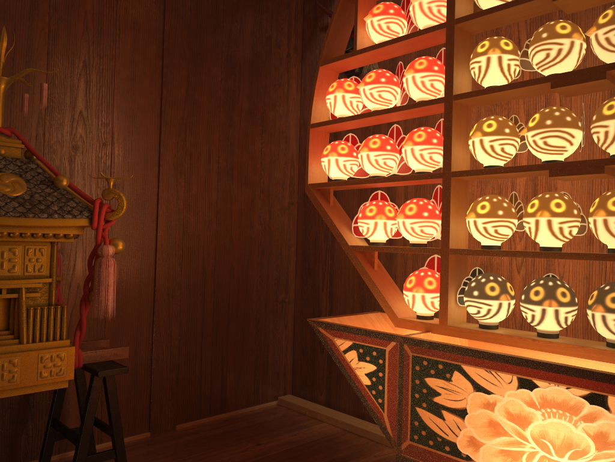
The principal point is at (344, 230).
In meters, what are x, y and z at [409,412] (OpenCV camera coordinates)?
(0.18, 0.49, 1.44)

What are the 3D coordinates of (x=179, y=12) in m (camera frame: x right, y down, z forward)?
(-0.76, -0.99, 2.42)

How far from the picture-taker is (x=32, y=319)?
158 cm

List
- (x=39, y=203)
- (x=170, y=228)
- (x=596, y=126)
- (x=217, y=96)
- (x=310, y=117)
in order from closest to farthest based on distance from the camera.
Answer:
(x=596, y=126), (x=39, y=203), (x=310, y=117), (x=170, y=228), (x=217, y=96)

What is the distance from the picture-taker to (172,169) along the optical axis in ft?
7.88

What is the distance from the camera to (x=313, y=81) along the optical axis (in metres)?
2.89

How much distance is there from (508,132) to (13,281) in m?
1.47

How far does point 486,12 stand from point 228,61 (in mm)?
1528

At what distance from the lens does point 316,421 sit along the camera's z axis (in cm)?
259

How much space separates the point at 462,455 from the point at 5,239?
1.39 m

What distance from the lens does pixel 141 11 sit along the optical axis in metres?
2.31

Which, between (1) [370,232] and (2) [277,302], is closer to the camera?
(1) [370,232]

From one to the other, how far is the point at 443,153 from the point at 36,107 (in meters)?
1.55

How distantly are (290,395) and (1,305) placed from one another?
1.63 metres

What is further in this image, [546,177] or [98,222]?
[546,177]

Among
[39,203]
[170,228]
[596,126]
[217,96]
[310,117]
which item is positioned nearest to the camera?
[596,126]

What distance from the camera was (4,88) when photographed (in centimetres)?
166

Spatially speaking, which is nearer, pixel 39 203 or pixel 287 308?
pixel 39 203

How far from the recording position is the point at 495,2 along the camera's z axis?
147 centimetres

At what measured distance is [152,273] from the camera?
92.4 inches

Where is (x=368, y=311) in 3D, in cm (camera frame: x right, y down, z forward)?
(11, 39, 256)

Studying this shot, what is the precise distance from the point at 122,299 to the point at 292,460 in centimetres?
97

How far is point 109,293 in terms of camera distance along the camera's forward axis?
163cm
